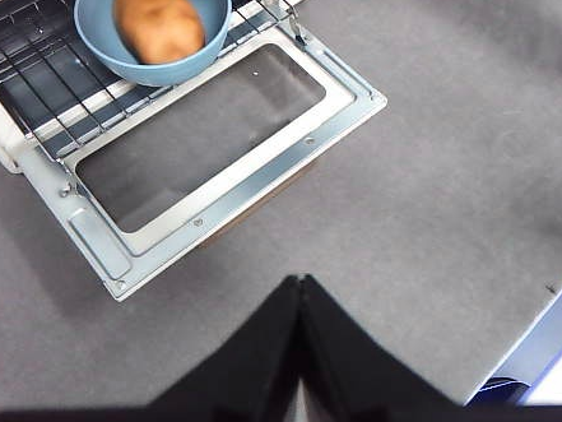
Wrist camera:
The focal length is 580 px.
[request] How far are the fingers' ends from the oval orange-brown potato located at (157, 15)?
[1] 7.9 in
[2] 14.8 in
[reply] 2
